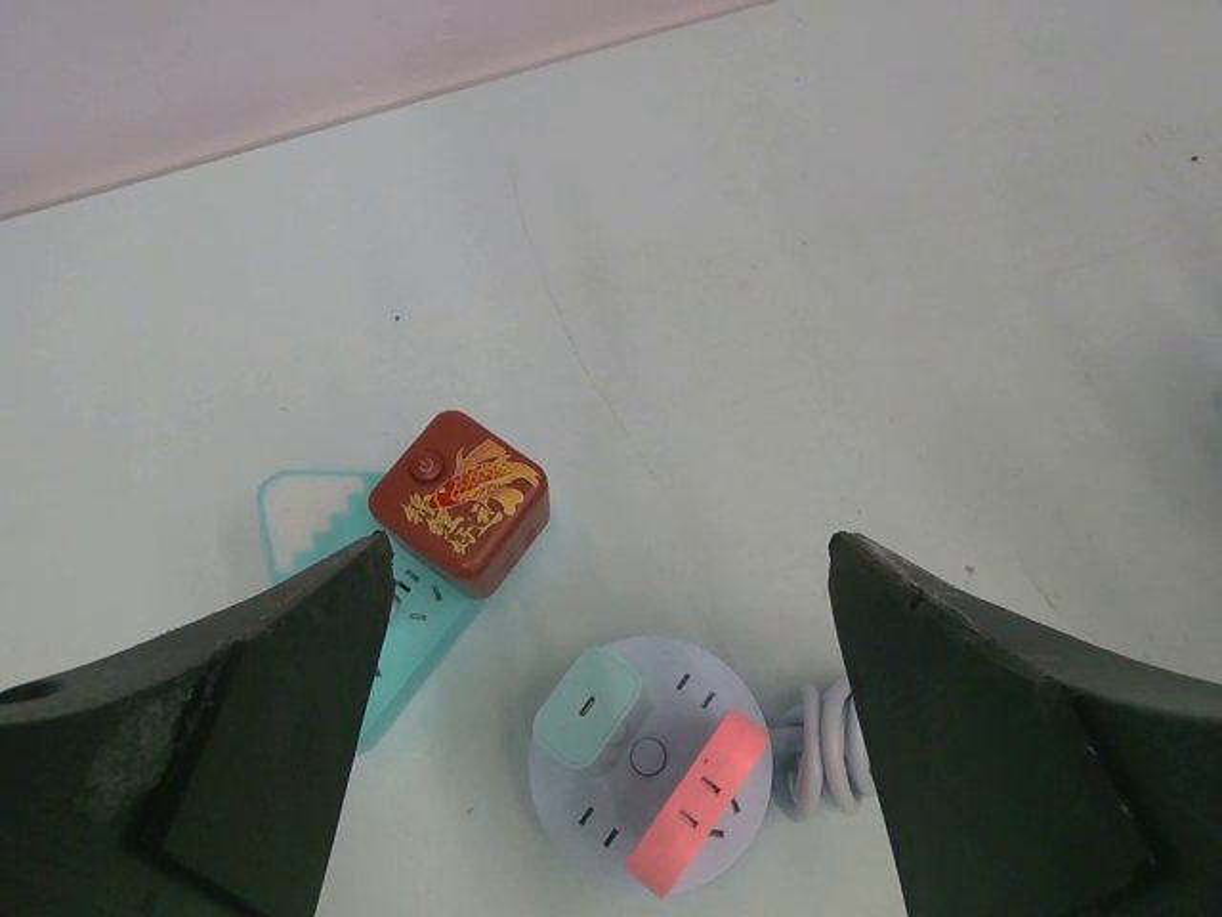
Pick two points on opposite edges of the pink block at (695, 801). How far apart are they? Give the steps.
Real span ≈ 1.7 cm
Edge pixels: (676, 788), (720, 818)
Span in the image = √((720 − 676)² + (818 − 788)²) = 53 px
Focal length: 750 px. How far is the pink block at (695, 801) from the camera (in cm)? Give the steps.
Distance from the camera = focal length × real span ÷ span in the image = 750 × 1.7 ÷ 53 = 24.1 cm
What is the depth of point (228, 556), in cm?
39.6
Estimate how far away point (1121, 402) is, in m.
0.39
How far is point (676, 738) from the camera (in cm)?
30.6
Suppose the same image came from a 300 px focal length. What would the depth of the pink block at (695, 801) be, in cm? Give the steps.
Distance from the camera = focal length × real span ÷ span in the image = 300 × 1.7 ÷ 53 = 9.6 cm
